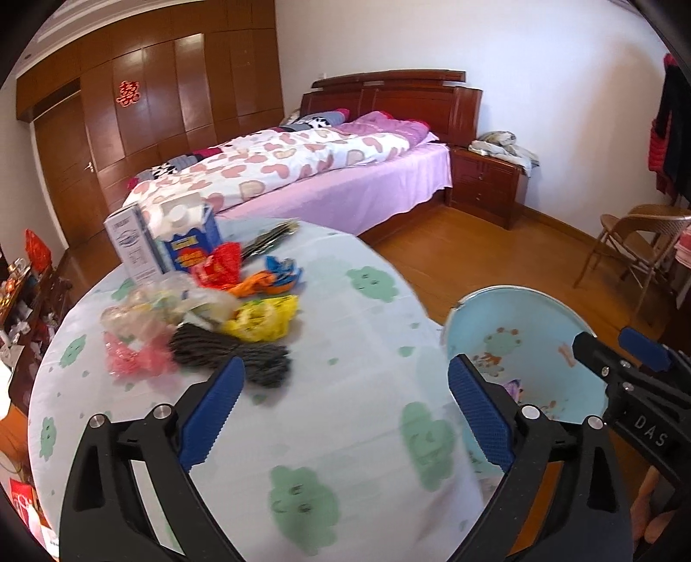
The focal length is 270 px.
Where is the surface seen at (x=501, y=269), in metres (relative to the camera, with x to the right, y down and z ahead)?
(0.848, -0.082, 1.277)

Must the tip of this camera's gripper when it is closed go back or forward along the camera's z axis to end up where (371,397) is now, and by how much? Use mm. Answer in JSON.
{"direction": "forward", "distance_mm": 58}

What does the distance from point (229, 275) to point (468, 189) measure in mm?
1834

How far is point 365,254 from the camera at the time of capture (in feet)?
1.100

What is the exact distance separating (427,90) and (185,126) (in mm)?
2706

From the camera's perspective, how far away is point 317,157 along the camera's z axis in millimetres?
1113

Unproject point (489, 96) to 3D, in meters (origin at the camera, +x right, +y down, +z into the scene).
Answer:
(1.081, -1.407, 1.411)

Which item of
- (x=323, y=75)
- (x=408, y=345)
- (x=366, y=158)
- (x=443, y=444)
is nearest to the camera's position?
(x=443, y=444)

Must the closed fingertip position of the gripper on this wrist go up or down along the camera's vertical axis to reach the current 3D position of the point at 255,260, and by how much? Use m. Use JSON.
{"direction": "up", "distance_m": 0.067}

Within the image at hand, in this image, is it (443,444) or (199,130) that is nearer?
(443,444)

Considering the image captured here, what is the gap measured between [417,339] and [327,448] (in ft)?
0.396

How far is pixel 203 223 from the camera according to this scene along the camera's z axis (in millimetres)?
317

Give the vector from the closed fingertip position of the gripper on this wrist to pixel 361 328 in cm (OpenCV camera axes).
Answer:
(1.4, 0.6, 11.3)

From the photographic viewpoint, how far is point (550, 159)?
4.441ft

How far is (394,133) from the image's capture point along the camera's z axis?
4.747 ft

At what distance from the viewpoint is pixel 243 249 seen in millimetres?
353

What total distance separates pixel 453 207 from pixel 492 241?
0.485 meters

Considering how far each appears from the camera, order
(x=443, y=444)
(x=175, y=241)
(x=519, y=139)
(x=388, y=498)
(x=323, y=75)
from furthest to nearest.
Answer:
(x=323, y=75), (x=519, y=139), (x=175, y=241), (x=443, y=444), (x=388, y=498)

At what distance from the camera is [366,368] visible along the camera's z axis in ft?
0.687

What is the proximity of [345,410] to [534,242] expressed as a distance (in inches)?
72.79

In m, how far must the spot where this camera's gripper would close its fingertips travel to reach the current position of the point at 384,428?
0.081

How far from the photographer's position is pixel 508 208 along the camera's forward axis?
1.506 m

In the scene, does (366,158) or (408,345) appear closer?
(408,345)

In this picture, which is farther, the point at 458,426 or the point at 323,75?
the point at 323,75

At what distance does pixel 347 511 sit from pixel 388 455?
1.89 inches

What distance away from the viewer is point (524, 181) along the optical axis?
1466 millimetres

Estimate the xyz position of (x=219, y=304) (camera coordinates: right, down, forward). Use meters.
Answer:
(-0.107, 0.017, 0.207)
